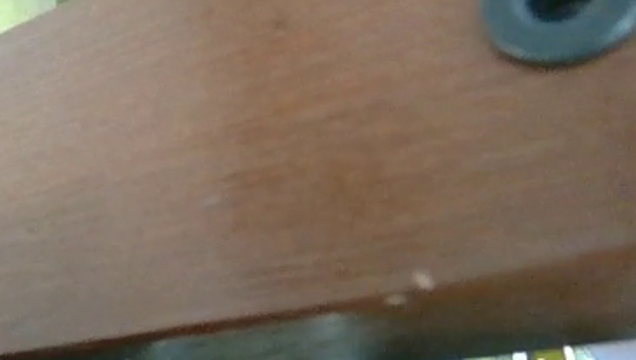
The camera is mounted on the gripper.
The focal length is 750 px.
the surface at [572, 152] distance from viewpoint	0.038 m
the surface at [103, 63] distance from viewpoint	0.054 m
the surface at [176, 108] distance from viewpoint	0.049 m
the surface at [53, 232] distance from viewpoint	0.050 m
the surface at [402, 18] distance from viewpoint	0.044 m
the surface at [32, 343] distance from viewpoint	0.047 m
